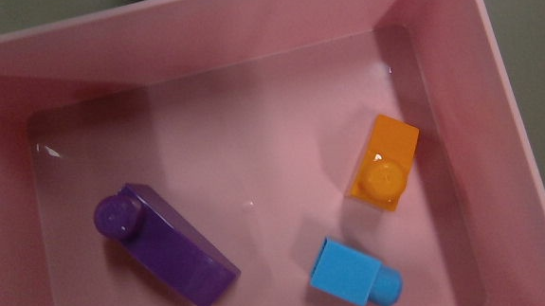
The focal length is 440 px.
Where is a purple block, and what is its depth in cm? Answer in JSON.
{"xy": [166, 243], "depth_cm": 28.5}
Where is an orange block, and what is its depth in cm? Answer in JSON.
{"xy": [385, 162], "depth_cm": 26.8}
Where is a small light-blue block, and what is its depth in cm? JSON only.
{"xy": [355, 276], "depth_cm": 28.2}
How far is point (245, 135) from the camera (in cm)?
33.0
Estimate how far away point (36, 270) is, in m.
0.31
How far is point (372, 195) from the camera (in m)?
0.27
